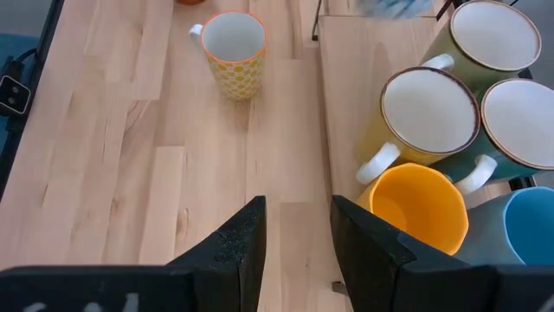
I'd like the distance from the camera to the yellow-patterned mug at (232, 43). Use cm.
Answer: Looks like 40.0cm.
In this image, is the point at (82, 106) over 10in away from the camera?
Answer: yes
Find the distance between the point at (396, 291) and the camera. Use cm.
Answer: The depth is 6.1cm.
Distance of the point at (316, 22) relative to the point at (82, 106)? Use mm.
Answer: 410mm
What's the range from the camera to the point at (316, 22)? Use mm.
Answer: Approximately 498mm.
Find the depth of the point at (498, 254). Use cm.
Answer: Maybe 25.9cm.
